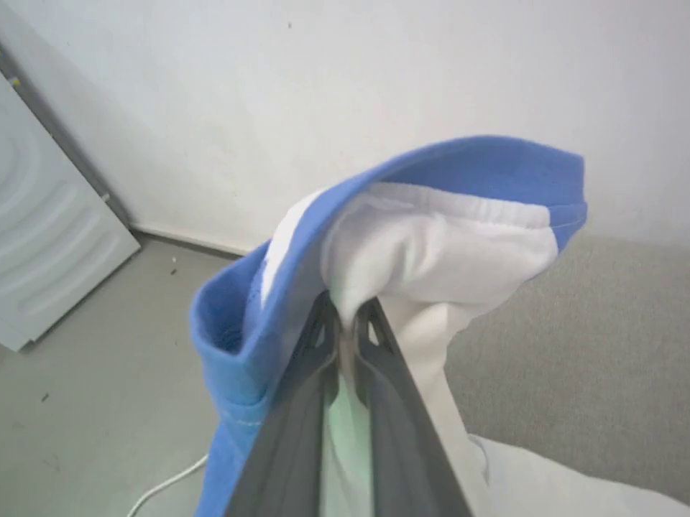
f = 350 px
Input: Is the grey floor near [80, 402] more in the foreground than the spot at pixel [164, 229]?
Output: yes
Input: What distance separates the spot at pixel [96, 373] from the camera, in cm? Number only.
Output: 90.8
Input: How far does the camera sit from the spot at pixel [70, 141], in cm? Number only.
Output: 106.1
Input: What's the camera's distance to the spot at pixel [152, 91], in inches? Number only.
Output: 33.3
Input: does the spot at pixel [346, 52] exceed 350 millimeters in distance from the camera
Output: yes
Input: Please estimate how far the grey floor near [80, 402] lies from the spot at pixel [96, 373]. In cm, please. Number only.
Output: 7.7
